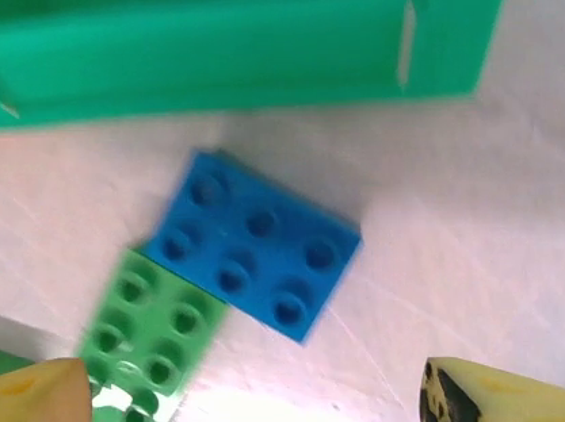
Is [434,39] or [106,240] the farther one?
[106,240]

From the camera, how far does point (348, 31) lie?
108 millimetres

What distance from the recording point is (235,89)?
120 mm

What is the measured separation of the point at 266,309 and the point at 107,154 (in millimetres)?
67

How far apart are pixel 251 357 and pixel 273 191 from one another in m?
0.056

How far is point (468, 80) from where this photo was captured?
4.64 inches

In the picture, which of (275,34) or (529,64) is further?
(529,64)

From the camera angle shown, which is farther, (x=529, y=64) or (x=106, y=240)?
(x=106, y=240)

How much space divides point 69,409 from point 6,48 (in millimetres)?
76

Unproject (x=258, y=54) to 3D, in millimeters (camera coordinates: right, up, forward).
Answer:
(-5, 34, 113)

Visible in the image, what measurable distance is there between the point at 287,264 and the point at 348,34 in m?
0.058

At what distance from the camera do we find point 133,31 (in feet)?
0.354

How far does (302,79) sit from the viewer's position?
4.63 inches

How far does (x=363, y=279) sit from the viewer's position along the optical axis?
154 mm

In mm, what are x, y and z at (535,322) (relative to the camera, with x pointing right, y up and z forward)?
(68, -30, 150)

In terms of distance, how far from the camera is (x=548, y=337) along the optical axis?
150 mm

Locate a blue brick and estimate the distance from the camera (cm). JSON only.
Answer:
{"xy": [255, 245], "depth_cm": 13.7}

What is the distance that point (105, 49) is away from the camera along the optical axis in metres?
0.111
